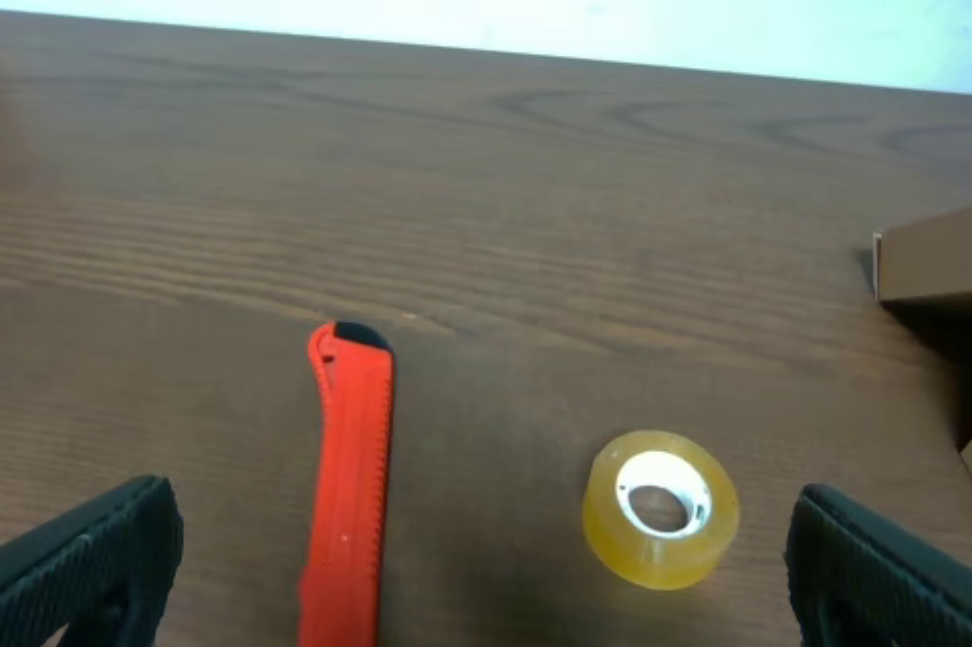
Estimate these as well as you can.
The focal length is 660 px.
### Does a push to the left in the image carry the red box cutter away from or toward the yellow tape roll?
away from

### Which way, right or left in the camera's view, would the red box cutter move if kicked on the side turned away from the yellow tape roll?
right

